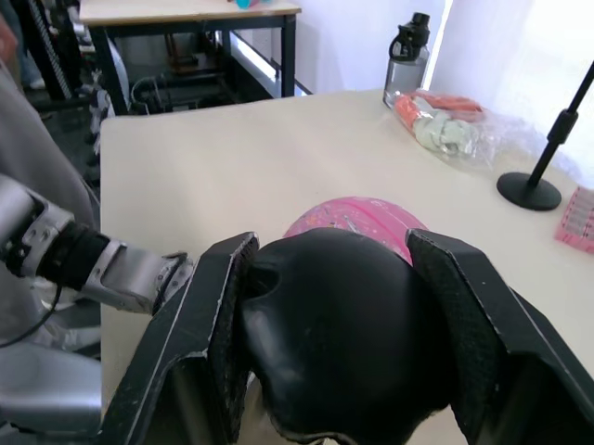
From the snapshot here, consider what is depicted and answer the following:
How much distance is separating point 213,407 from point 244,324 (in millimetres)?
15

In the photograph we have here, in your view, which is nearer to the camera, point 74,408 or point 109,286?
point 109,286

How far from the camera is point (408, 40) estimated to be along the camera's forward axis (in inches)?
30.15

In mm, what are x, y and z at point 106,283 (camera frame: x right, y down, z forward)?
(-177, 60, 331)

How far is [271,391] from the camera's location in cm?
6.5

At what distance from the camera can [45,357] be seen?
469 mm

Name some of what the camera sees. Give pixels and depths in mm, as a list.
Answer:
- black handle (334, 335): 67 mm

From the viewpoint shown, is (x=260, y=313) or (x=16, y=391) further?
(x=16, y=391)

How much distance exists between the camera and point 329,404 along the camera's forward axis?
0.203 ft

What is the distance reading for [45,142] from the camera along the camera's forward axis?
814 mm

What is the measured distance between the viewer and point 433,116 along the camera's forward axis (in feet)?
2.31

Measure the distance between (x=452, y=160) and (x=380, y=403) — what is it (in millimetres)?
682

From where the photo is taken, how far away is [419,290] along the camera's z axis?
0.256 feet

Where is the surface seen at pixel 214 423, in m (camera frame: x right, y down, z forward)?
(-0.015, 0.036, 0.063)

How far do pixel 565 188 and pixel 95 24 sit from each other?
1444 mm

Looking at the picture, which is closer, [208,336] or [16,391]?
[208,336]

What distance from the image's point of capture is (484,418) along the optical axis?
0.204 ft

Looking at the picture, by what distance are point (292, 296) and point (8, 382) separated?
1.714 ft
